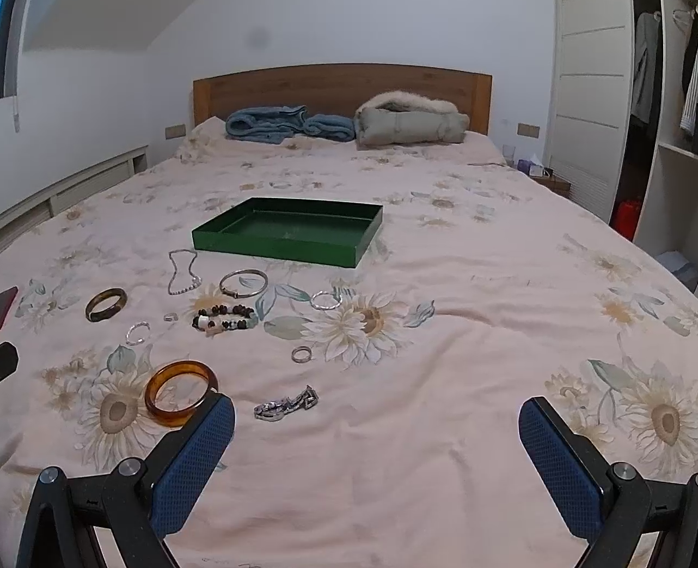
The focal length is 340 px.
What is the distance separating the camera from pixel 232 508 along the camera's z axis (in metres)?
0.196

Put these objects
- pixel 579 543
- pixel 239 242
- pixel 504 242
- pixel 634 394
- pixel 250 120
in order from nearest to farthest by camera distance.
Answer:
1. pixel 579 543
2. pixel 634 394
3. pixel 239 242
4. pixel 504 242
5. pixel 250 120

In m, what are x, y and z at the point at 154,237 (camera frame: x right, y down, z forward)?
(-0.415, -0.101, 0.627)

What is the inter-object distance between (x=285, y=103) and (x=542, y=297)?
1.903 metres

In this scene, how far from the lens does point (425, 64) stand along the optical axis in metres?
1.684

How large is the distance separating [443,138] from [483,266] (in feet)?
3.945

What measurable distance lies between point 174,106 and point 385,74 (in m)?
1.409

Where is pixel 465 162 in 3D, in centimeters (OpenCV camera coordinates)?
(51.1, -55.0, 137.0)

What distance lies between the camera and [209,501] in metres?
0.198

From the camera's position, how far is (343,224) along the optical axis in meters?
0.649

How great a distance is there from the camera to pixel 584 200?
154.5 cm

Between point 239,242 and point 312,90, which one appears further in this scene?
point 312,90

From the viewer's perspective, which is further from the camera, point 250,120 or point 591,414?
point 250,120

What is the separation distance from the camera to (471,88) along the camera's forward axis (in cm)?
170.1

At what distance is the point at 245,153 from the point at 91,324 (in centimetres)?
134.2

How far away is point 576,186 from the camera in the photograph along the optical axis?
1.612 meters

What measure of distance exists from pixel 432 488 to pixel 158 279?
476 millimetres

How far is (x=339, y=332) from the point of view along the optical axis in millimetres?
360

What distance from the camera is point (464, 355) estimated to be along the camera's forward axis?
32.4cm

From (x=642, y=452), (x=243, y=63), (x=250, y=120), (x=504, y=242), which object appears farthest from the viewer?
(x=243, y=63)

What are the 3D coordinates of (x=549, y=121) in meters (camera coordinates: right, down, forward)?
(1.319, -1.119, 1.780)

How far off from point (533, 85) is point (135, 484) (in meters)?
2.439

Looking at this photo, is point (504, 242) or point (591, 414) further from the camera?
point (504, 242)
